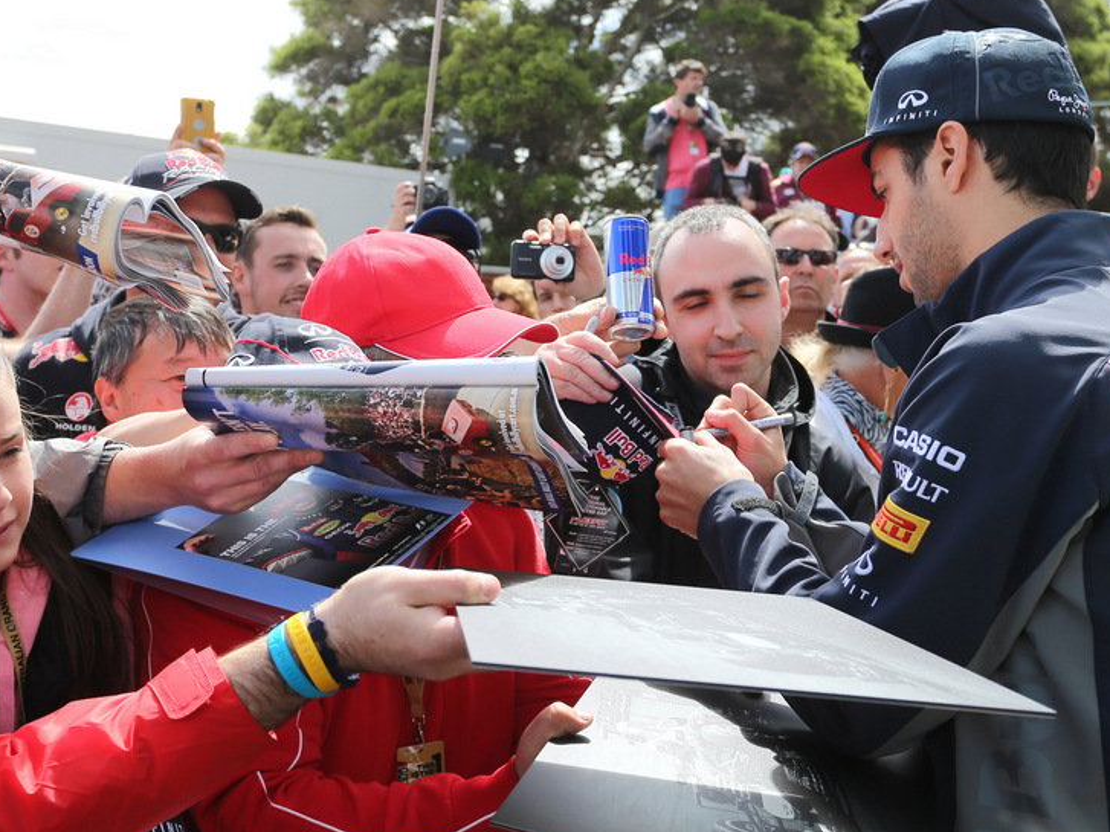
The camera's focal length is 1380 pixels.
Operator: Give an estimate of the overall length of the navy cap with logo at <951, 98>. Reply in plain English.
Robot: Looks like 0.239 m.
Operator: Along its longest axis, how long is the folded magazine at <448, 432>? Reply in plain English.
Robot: I'd put the folded magazine at <448, 432> at 0.332 m.
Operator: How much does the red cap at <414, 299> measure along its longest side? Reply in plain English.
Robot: About 0.266 m, I think.
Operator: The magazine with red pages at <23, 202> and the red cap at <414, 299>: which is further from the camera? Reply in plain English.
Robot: The red cap is the more distant one.
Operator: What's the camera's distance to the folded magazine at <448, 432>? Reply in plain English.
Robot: 0.925 m or so.
